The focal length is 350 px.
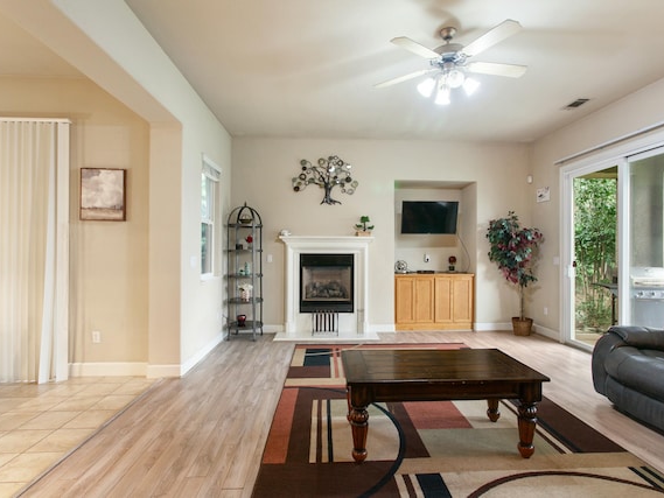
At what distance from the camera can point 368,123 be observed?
4.75 m

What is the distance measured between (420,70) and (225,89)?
2046 mm

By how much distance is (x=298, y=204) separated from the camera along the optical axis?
548 centimetres

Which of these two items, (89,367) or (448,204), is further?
(448,204)

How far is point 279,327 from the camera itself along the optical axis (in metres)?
5.41

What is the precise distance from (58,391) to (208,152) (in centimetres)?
287

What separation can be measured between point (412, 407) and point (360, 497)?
1153mm

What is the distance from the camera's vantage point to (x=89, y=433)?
246cm

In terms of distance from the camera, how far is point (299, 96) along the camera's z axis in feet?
12.9

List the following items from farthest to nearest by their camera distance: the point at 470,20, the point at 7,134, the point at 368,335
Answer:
the point at 368,335 → the point at 7,134 → the point at 470,20

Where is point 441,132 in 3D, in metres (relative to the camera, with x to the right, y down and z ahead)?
(1.60, -1.70, 5.12)

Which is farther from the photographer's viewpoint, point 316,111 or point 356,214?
point 356,214

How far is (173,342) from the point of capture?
3.53 metres

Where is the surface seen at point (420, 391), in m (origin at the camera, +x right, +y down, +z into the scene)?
(0.51, 0.82, 2.03)

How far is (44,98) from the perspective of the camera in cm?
351

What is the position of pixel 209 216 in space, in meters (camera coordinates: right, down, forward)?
(-1.60, -0.43, 4.66)

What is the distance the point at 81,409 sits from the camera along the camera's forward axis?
282 cm

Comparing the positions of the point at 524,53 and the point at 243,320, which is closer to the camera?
the point at 524,53

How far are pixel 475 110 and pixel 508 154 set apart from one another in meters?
1.74

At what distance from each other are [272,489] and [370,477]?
52cm

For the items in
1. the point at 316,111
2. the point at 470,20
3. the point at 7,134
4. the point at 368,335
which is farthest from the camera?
the point at 368,335

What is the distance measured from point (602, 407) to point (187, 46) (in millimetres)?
4497

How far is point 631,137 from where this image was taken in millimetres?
3824
